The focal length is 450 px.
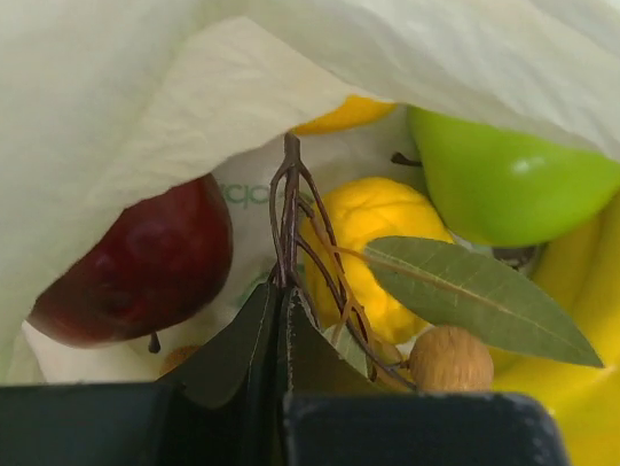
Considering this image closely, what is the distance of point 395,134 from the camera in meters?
0.197

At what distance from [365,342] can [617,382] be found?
0.086m

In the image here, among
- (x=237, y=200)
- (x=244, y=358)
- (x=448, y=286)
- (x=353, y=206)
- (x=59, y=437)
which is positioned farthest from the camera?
(x=237, y=200)

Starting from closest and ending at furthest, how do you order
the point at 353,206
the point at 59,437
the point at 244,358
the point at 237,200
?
1. the point at 59,437
2. the point at 244,358
3. the point at 353,206
4. the point at 237,200

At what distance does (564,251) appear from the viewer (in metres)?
0.178

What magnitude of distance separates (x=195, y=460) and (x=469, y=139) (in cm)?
13.1

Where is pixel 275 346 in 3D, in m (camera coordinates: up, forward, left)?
(-0.024, 0.094, 0.007)

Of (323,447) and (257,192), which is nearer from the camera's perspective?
(323,447)

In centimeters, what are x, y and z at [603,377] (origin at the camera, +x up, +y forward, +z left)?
(-4.8, 14.9, -9.7)

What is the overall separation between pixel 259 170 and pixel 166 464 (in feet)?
0.544

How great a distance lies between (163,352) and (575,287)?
0.566 ft

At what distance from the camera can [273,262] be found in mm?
200

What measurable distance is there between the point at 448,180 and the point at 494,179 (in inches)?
0.64

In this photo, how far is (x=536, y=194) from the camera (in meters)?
0.146

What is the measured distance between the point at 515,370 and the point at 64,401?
15.8cm

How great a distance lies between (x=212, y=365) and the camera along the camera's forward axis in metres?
0.083

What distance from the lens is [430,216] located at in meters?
0.169

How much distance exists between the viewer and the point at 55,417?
3.2cm

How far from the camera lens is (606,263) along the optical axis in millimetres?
159

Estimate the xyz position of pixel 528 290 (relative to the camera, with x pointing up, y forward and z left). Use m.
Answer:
(-0.018, 0.141, -0.069)

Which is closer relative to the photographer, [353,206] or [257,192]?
[353,206]

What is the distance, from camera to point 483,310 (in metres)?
0.140

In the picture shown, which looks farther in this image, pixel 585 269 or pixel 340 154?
pixel 340 154
